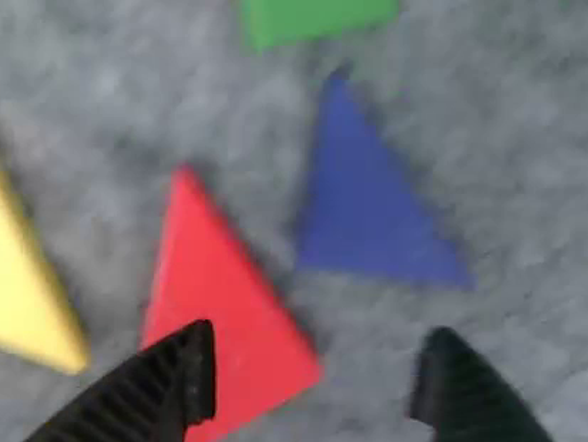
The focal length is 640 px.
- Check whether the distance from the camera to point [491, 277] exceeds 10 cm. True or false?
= True
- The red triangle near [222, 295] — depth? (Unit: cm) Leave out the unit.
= 16.4
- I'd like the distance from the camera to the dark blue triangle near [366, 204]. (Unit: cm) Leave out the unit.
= 16.0
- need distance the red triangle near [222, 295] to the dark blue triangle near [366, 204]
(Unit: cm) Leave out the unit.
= 4.3
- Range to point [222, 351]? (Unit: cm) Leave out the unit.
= 16.9
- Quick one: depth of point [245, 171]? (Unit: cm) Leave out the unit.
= 16.3
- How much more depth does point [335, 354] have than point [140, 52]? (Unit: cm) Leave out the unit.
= 3.0
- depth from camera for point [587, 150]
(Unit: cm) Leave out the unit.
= 17.4
